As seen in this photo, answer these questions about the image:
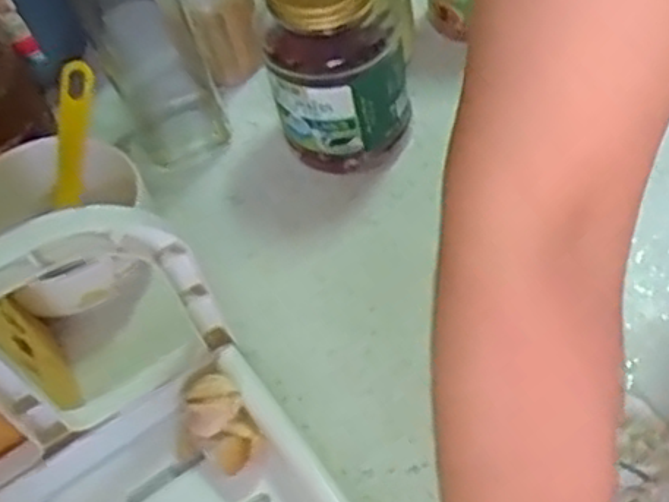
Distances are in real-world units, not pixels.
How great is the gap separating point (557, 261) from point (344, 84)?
0.26 metres

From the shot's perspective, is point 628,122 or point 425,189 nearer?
point 628,122

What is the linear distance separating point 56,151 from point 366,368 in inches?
8.74

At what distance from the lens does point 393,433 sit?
0.47 meters

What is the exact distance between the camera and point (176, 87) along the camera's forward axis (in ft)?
2.09

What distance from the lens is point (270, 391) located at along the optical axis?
0.50 m

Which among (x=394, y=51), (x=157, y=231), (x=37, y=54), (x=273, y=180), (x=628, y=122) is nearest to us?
(x=628, y=122)

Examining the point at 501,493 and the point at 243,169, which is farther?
the point at 243,169

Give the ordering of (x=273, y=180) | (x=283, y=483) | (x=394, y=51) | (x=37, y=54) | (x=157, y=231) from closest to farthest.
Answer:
(x=157, y=231), (x=283, y=483), (x=394, y=51), (x=273, y=180), (x=37, y=54)

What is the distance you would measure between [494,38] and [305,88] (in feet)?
0.88

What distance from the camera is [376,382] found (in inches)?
19.46

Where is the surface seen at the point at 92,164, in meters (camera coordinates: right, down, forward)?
(-0.142, -0.051, 0.559)

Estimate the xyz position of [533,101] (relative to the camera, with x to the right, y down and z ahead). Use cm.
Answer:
(5.9, -4.5, 25.9)

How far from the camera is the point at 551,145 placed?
26.3 centimetres

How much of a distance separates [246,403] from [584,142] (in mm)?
264

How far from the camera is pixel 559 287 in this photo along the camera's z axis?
28.3 cm

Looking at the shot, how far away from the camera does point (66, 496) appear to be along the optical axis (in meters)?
0.47

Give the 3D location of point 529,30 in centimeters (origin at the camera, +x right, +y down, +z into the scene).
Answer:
(5.6, -6.4, 25.0)

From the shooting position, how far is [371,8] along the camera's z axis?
505 mm

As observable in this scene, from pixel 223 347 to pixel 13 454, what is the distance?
112mm

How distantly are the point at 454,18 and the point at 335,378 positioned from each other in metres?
0.27

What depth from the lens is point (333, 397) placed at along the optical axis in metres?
0.49
